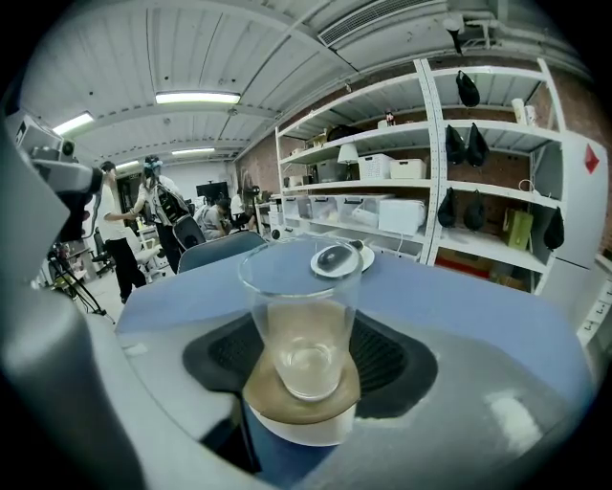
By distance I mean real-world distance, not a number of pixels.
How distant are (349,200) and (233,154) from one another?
5525 millimetres

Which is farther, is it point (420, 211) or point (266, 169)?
point (266, 169)

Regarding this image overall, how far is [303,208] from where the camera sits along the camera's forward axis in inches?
71.27

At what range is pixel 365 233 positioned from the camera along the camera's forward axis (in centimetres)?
129.2

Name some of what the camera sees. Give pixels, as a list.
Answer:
- round saucer (289, 414)
- glass (298, 321)

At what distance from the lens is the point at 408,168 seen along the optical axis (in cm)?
86.1

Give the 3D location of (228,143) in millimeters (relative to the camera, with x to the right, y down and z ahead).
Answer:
(-2378, -3009, 3714)

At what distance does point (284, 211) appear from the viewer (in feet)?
7.30

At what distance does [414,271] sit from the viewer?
0.26 meters

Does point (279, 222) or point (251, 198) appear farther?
point (279, 222)

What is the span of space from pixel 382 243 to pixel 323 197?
73.8cm

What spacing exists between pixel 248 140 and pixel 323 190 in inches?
148.73

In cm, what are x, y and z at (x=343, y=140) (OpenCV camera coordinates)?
(36.1, -91.5, 115.7)

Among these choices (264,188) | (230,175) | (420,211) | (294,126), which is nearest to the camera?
(420,211)

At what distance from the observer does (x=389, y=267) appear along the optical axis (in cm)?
28.5

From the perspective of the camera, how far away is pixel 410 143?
1055 millimetres

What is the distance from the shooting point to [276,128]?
185.8cm

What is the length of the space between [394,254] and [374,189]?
0.93 meters
